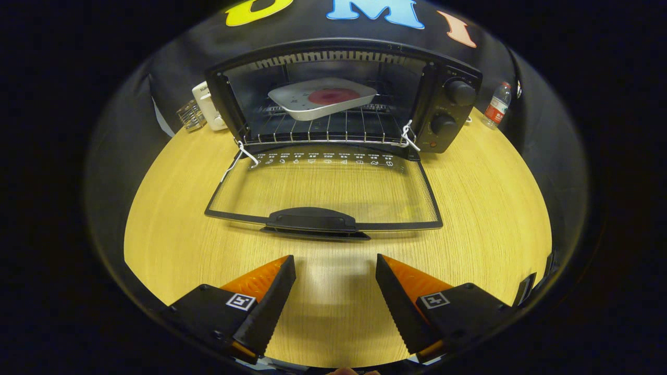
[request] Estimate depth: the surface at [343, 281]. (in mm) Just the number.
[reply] 146
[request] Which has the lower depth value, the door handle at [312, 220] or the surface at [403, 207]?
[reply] door handle at [312, 220]
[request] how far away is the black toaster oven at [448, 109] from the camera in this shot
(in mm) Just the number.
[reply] 150
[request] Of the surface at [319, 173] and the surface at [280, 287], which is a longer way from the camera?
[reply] surface at [319, 173]
